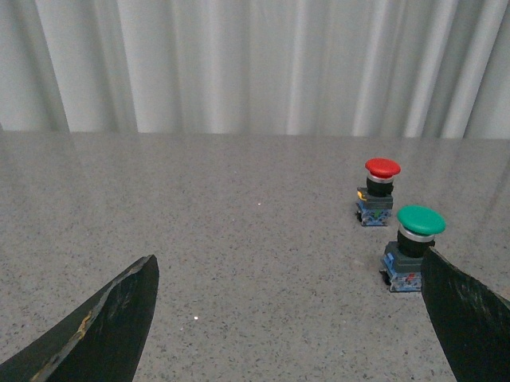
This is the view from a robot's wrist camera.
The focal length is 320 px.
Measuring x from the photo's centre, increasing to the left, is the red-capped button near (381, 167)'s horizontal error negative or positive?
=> Negative.
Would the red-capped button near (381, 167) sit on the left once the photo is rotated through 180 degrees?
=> Yes.
